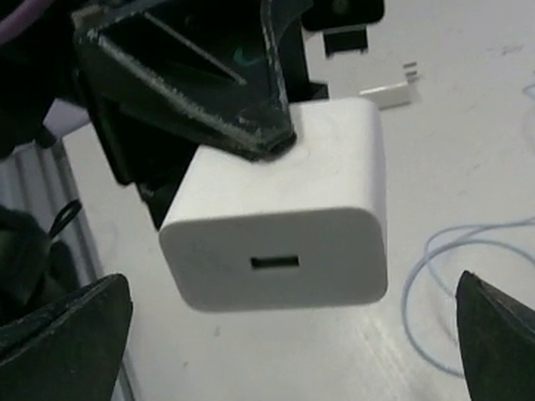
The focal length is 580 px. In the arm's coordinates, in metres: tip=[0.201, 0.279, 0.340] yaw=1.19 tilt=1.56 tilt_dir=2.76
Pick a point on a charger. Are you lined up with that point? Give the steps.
Charger: at (285, 212)
Going straight down, the gripper lands at: (289, 289)
Error right in the picture ≈ 0.006 m
Error up in the picture ≈ 0.003 m
Picture right, in the arm's axes = (cos(yaw), sin(yaw)) = (cos(1.19), sin(1.19)) = (0.372, 0.928)
Picture up, in the arm's axes = (-sin(yaw), cos(yaw)) = (-0.928, 0.372)
Move = error right * picture right + error up * picture up = 0.006 * (0.372, 0.928) + 0.003 * (-0.928, 0.372) = (-0.001, 0.007) m
Target = tip + move = (0.201, 0.279) + (-0.001, 0.007) = (0.200, 0.286) m
Distance to move = sqrt((-0.001)^2 + 0.007^2) = 0.007 m
Lined up (within 0.02 m)? 0.007 < 0.02, so yes
